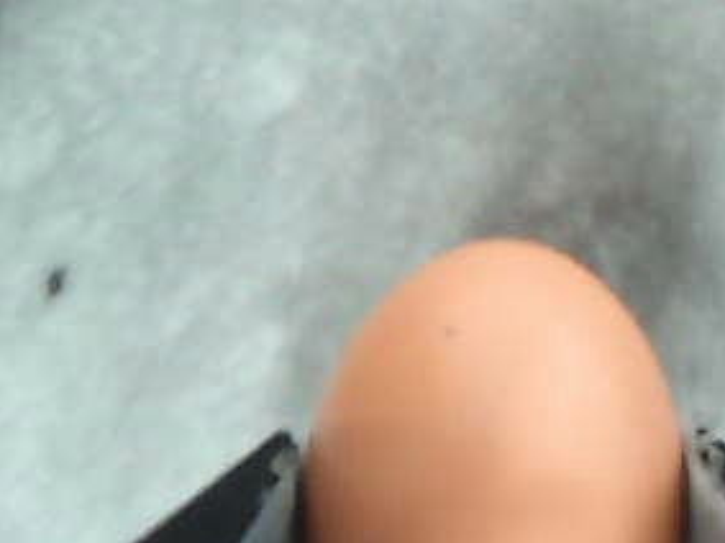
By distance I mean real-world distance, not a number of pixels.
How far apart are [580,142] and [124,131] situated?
2.48 inches

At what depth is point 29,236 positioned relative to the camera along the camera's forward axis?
0.551 ft

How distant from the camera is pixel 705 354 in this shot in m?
0.150

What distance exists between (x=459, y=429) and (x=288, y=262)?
5.5cm

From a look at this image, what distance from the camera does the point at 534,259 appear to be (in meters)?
0.128

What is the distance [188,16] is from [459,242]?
0.160 ft

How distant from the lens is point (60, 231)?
0.167m

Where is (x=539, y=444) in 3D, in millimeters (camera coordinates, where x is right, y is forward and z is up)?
(17, 111, -17)

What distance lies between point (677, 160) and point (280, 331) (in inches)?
2.32

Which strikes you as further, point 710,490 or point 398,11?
point 398,11

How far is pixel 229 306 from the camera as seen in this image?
0.534 feet

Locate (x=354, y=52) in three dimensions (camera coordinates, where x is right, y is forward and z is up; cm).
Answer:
(-0.1, 15.8, 3.0)

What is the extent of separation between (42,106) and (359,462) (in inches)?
3.10

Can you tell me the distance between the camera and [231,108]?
0.530 feet

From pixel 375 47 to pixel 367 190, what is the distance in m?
0.020

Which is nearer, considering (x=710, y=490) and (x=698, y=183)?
(x=710, y=490)

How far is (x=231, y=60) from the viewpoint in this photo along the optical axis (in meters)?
0.161

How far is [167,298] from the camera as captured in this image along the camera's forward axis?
16.4cm

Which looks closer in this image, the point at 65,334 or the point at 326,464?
the point at 326,464

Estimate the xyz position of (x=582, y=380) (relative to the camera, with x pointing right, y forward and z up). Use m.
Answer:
(0.022, 0.115, -0.011)

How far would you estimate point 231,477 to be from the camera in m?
0.118
